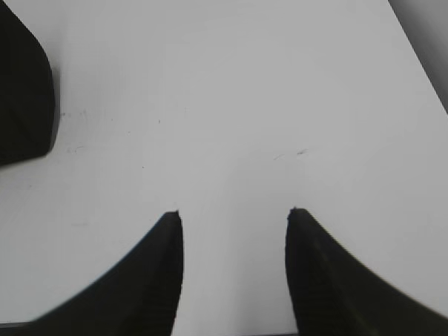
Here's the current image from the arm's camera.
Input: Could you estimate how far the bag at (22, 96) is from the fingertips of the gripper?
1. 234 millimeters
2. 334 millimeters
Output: 2
